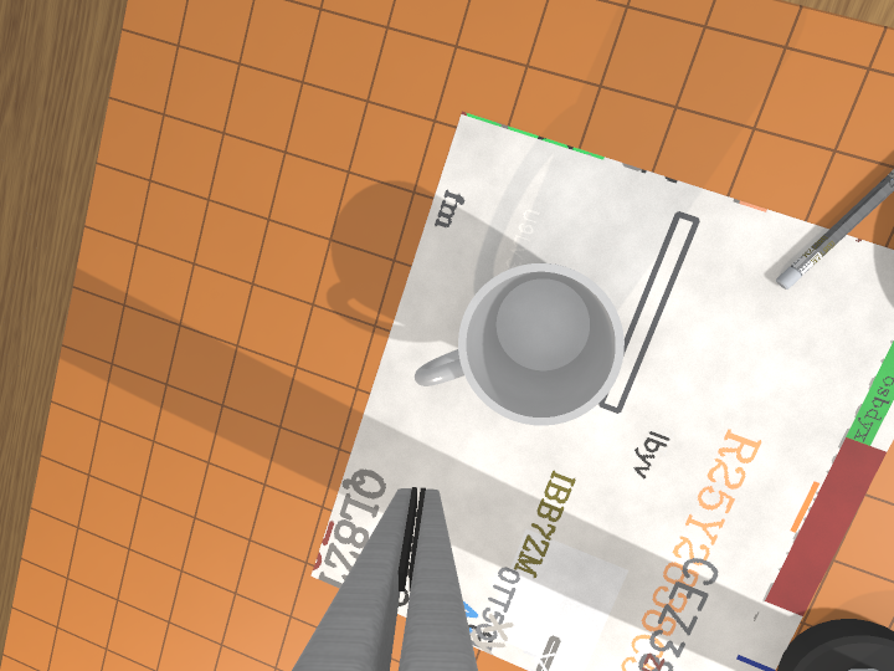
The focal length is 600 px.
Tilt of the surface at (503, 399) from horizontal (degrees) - 88°
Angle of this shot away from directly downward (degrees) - 13°
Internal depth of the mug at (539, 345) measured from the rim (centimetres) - 9.1 cm
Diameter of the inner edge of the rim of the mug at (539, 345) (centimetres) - 7.5 cm
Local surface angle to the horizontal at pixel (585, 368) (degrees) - 84°
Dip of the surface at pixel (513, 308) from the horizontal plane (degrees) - 0°
